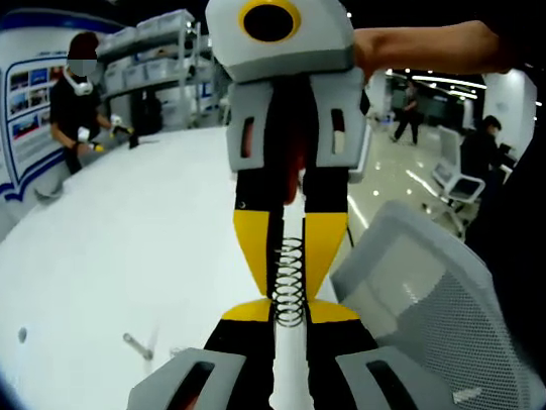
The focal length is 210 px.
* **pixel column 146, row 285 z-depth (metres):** 0.302
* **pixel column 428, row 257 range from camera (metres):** 0.203
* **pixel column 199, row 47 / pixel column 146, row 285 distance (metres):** 2.805
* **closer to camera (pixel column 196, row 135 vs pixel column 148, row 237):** pixel column 148, row 237
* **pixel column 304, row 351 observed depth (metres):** 0.221
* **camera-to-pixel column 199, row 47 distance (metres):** 2.037
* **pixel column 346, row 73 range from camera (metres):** 0.101
